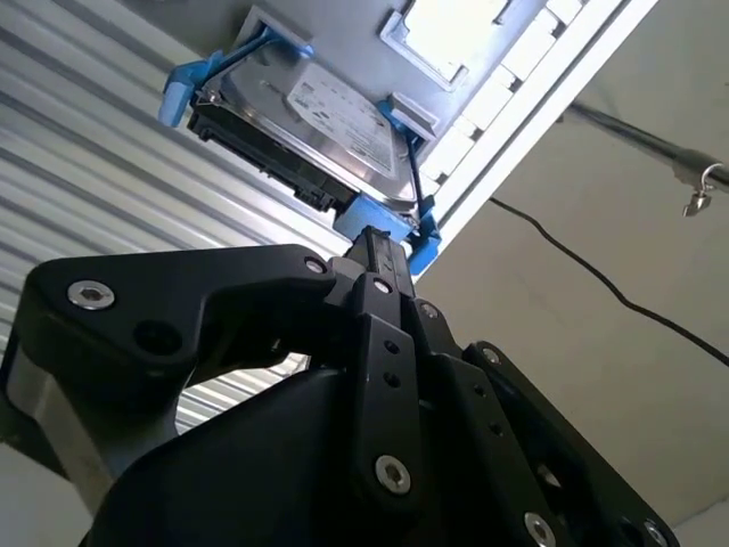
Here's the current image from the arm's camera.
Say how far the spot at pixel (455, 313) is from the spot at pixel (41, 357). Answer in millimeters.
roughly 1380 mm
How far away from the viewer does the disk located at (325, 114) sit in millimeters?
Looks like 207 mm.
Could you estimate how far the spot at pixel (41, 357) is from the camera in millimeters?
I'd say 67 mm.
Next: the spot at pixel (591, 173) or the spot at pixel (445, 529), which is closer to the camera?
The spot at pixel (445, 529) is in front.
